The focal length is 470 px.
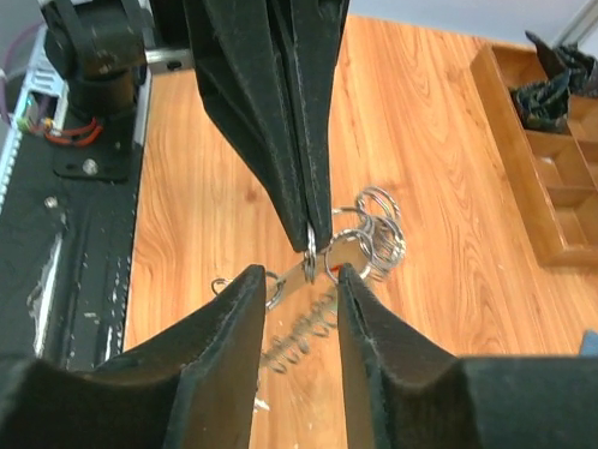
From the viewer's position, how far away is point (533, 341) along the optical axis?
504mm

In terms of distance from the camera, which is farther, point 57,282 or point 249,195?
point 249,195

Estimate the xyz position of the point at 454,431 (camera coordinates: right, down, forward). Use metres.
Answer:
(0.012, 0.016, 0.035)

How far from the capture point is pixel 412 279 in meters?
0.51

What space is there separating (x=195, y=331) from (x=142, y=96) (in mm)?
501

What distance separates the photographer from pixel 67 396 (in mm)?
40

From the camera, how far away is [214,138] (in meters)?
0.54

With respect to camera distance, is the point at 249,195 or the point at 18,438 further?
the point at 249,195

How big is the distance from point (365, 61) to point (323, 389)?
18.08 inches

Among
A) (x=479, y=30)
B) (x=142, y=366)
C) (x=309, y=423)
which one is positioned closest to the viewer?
(x=142, y=366)

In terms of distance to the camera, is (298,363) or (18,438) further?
(298,363)

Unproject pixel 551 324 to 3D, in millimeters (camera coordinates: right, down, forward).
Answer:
(289, 115, 520)

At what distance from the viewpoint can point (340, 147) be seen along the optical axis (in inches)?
22.68

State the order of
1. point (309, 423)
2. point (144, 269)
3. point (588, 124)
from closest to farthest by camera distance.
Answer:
point (309, 423), point (144, 269), point (588, 124)

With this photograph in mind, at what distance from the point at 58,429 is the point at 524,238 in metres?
0.61

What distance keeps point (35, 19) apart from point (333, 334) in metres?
0.51

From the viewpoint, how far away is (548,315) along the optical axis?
52.5 cm

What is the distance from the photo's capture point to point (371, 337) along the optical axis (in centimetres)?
8.8

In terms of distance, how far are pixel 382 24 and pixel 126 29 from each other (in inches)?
17.49

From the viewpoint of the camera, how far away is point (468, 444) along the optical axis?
1.28 inches

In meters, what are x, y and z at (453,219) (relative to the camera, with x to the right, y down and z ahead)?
(0.188, -0.007, 0.562)

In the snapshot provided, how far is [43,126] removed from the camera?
492 millimetres

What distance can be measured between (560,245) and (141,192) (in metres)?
0.47
